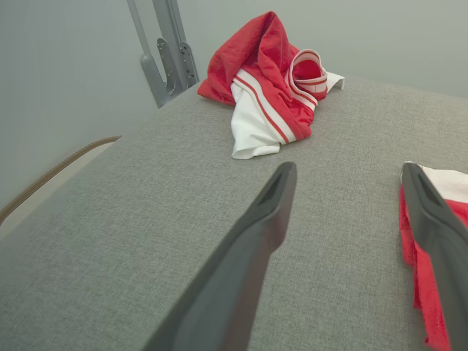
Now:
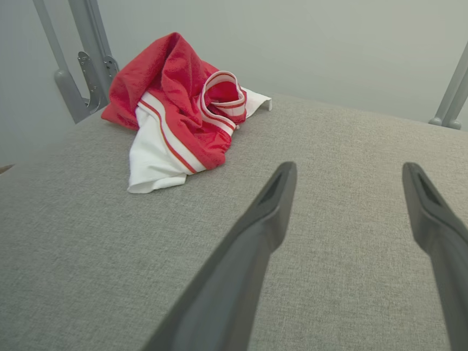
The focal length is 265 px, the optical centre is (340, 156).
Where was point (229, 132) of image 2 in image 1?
[312, 108]
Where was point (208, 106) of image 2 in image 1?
[294, 83]
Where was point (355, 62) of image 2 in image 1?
[416, 43]
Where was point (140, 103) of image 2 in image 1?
[235, 79]
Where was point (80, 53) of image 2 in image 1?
[159, 40]
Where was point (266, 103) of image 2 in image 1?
[340, 82]
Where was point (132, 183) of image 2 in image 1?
[236, 149]
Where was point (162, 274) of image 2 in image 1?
hidden
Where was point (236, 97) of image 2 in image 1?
[318, 74]
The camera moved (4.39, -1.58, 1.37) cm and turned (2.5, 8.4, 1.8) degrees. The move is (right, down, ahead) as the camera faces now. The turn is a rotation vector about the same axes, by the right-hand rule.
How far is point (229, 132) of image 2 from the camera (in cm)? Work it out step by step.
Match in image 1: (312, 108)
Lens distortion: small
Corrected for the turn = (312, 108) rotated by (-2.5, -8.4, -1.8) degrees = (271, 120)
Disparity in x = 271 - 229 = 42 px
Pixels from centre = 271 - 340 = -69 px
Depth = (focal length * move right - pixels from centre * move ahead) / disparity = (265 * 4.39 - (-69) * 1.37) / 42 = (1163.35 - (-94.53)) / 42 = 1257.88 / 42 = 29.9 cm
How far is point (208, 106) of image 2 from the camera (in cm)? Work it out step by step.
Match in image 1: (294, 83)
Lens distortion: small
Corrected for the turn = (294, 83) rotated by (-2.5, -8.4, -1.8) degrees = (251, 95)
Disparity in x = 251 - 208 = 43 px
Pixels from centre = 251 - 340 = -89 px
Depth = (focal length * move right - pixels from centre * move ahead) / disparity = (265 * 4.39 - (-89) * 1.37) / 43 = (1163.35 - (-121.93)) / 43 = 1285.28 / 43 = 29.9 cm
